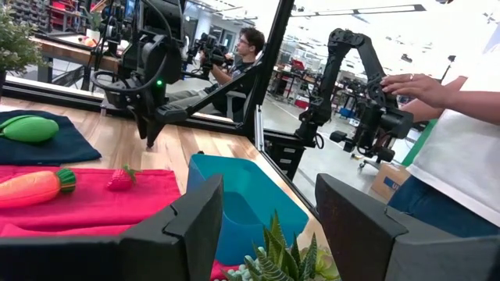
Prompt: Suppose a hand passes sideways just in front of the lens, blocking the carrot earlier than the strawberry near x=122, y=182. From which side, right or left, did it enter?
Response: left

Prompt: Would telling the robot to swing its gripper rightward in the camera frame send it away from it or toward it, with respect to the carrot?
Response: away from it

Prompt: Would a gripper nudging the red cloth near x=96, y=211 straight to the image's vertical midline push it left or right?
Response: right

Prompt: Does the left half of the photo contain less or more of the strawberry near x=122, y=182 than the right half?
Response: more

